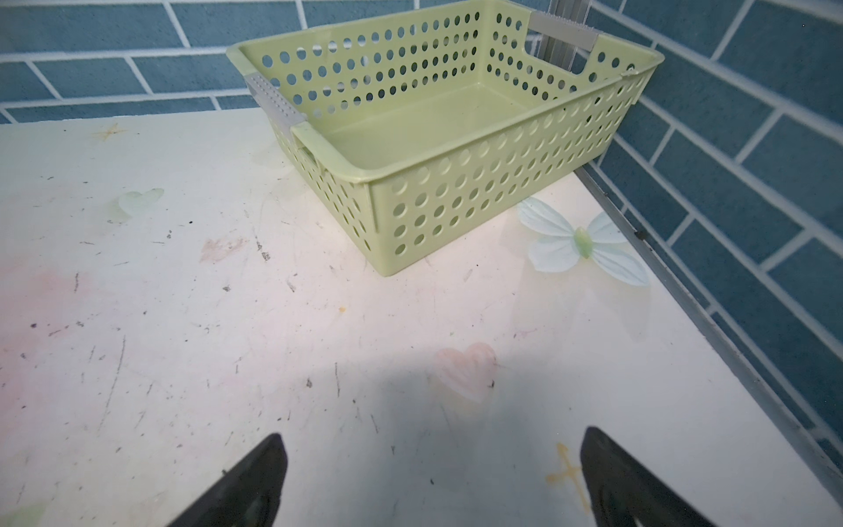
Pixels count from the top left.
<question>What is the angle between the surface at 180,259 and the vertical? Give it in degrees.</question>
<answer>90</answer>
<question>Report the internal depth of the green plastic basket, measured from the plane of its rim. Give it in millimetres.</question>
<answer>81</answer>
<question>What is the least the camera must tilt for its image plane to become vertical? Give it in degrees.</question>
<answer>50</answer>
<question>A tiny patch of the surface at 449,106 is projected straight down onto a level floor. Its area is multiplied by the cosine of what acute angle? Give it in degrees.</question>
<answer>1</answer>
